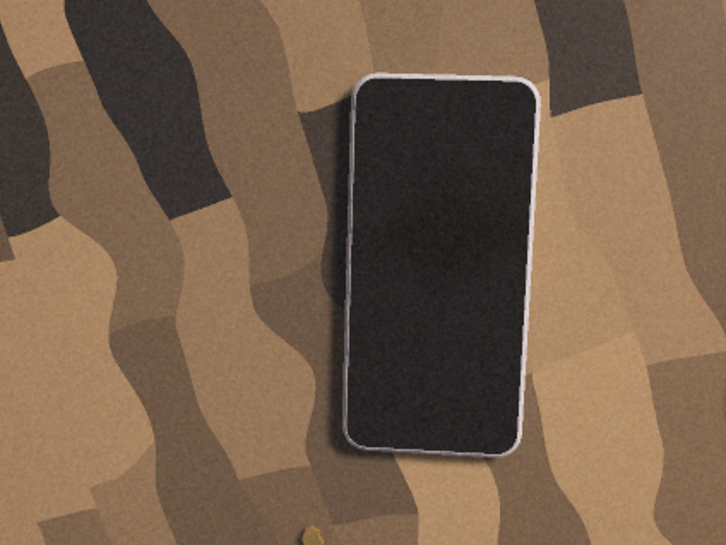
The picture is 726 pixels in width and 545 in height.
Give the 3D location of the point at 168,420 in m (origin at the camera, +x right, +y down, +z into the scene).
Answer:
(-0.084, 0.064, 0.365)

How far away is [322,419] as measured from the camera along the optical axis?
35.9 centimetres

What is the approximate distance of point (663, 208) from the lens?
13.18 inches

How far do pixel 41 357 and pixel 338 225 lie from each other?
0.141 meters

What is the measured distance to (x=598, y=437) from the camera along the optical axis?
1.144 ft

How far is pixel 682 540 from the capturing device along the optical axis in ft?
1.151

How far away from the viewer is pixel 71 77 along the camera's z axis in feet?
1.150

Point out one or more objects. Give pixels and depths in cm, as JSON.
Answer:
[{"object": "phone", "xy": [439, 263], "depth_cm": 33.8}]

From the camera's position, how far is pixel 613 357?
344 millimetres

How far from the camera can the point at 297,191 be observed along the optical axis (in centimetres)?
34.8

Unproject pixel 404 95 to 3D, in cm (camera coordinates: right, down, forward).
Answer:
(1.6, -6.9, 33.1)

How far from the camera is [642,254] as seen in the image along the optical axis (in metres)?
0.338
